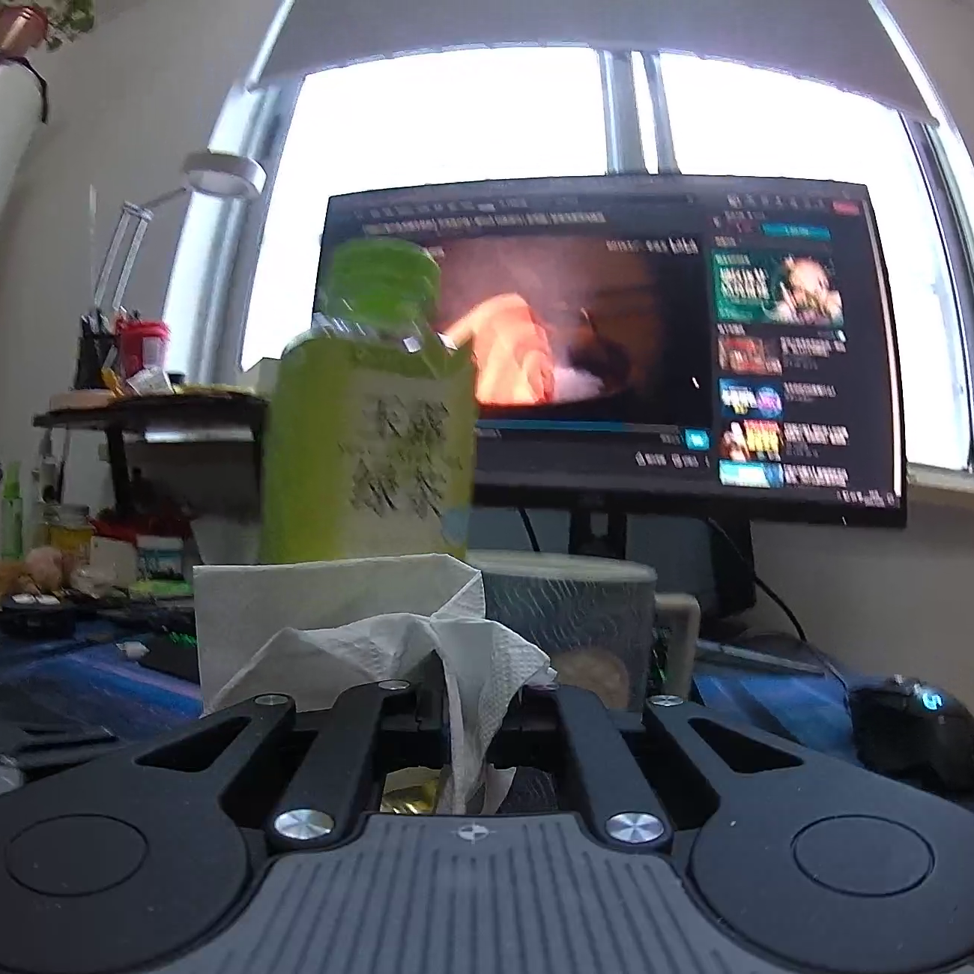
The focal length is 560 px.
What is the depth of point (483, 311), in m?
0.505
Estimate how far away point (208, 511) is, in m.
0.651
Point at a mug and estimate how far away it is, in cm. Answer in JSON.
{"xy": [593, 613], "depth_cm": 17.3}
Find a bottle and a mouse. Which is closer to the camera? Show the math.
Bottle: at (368, 464), depth ≈ 15.6 cm
Mouse: at (913, 732), depth ≈ 19.3 cm
Compare the depths: 15.6 < 19.3
Closer: bottle
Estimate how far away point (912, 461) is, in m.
0.669
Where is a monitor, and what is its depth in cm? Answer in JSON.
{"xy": [684, 343], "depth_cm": 45.3}
